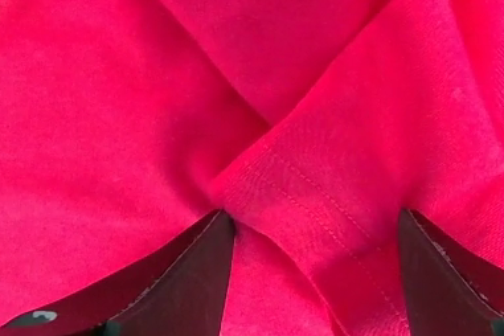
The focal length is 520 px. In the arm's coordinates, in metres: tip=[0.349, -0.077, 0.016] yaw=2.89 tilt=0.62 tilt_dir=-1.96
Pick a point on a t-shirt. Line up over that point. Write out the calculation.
T-shirt: pixel (329, 32)
Going straight down, the gripper lands at: (314, 219)
Error right in the picture ≈ 0.004 m
Error up in the picture ≈ 0.052 m
Picture right, in the arm's axes = (cos(yaw), sin(yaw)) = (cos(2.89), sin(2.89)) = (-0.969, 0.249)
Picture up, in the arm's axes = (-sin(yaw), cos(yaw)) = (-0.249, -0.969)
Move = error right × picture right + error up × picture up = 0.004 × (-0.969, 0.249) + 0.052 × (-0.249, -0.969) = (-0.017, -0.049) m
Target = tip + move = (0.349, -0.077) + (-0.017, -0.049) = (0.332, -0.126) m
Length of the move = √((-0.017)² + (-0.049)²) = 0.052 m
Lined up already (within 0.02 m)? 0.052 ≥ 0.02, so no
